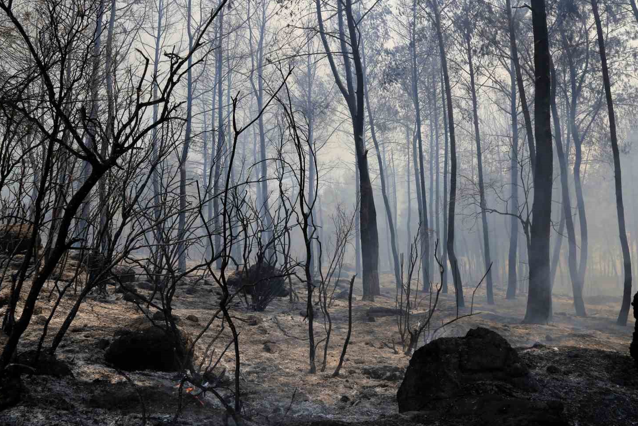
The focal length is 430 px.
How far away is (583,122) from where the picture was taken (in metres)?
20.5

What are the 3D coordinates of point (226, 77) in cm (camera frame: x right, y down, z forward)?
(-455, -665, 2090)

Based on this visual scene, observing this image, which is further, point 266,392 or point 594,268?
point 594,268

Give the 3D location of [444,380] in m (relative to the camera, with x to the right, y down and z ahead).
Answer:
(0.71, 0.96, 2.47)

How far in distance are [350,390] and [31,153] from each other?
2.94 metres

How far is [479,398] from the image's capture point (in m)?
2.20

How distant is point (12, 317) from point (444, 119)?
725 inches

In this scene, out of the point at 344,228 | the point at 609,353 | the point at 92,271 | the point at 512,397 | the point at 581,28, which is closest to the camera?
the point at 512,397

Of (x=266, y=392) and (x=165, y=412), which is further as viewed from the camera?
(x=266, y=392)

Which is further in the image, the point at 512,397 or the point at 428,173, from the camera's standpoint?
the point at 428,173

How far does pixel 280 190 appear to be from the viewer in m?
2.82

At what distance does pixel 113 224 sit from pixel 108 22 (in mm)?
9874

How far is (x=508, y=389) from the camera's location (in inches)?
94.5

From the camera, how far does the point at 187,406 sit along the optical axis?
8.06 ft

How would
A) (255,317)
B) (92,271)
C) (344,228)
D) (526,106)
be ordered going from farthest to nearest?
1. (526,106)
2. (344,228)
3. (255,317)
4. (92,271)

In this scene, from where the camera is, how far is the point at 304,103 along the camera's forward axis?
22772mm

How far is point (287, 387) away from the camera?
331cm

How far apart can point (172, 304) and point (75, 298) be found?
1460 millimetres

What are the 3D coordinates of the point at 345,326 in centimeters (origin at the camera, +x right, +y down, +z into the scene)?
(40, 174, 661)

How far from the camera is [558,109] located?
1953 cm

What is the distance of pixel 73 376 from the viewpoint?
2.42 m

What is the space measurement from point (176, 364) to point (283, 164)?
1.59 metres

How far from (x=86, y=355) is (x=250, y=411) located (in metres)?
1.22
